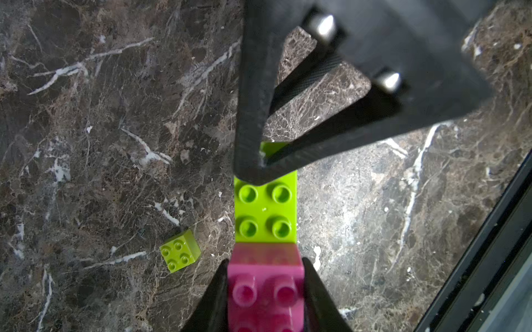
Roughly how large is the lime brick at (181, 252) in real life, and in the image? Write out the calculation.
Physical span ≈ 3.4 cm
Endpoints: (173, 236), (187, 265)
Span in pixels = √((187 - 173)² + (265 - 236)²) = 32 px
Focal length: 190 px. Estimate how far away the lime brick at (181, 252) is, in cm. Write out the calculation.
Depth = focal length × physical span / span in pixels = 190 × 3.4 / 32 = 20.2 cm
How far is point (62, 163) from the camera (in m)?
0.230
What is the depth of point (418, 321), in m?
0.219
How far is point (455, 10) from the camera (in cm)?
3.6
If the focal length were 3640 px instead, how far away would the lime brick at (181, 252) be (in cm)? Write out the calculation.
Depth = focal length × physical span / span in pixels = 3640 × 3.4 / 32 = 386.8 cm
